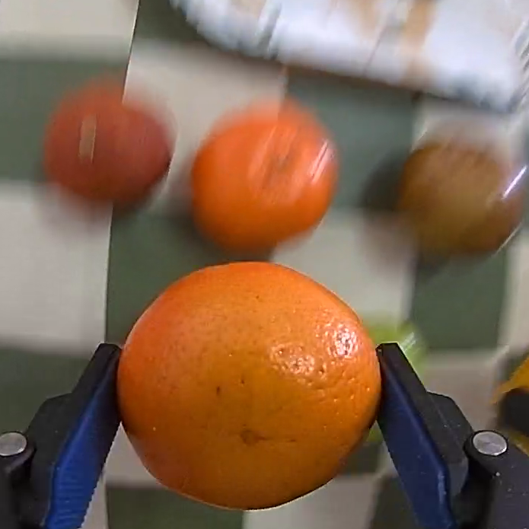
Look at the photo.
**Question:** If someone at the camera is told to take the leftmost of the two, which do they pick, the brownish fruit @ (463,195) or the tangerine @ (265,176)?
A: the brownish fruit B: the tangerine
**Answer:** B

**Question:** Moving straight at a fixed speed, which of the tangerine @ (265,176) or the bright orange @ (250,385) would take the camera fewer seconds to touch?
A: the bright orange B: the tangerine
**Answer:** A

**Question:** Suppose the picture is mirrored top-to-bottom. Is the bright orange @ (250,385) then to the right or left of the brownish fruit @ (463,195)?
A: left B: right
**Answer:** A

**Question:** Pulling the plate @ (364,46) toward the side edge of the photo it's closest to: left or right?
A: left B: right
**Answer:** B

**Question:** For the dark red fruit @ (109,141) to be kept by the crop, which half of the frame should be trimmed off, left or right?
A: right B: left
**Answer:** A

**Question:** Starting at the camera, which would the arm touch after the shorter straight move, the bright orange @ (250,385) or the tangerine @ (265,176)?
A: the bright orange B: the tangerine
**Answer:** A

